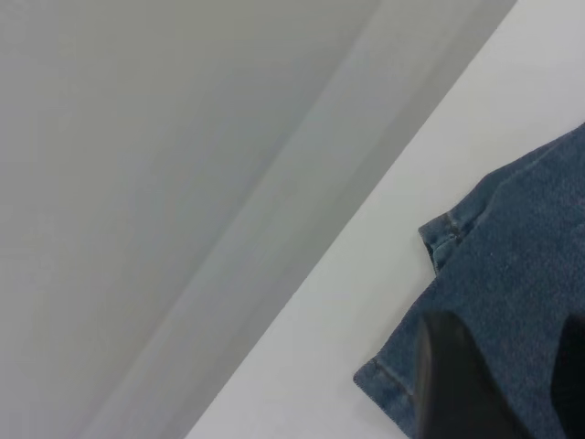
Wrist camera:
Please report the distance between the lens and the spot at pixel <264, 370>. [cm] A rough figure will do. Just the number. 34
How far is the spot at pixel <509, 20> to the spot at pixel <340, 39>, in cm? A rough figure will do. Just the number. 11
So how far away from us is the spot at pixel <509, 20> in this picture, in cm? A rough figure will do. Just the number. 32
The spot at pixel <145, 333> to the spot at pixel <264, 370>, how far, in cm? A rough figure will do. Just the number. 10
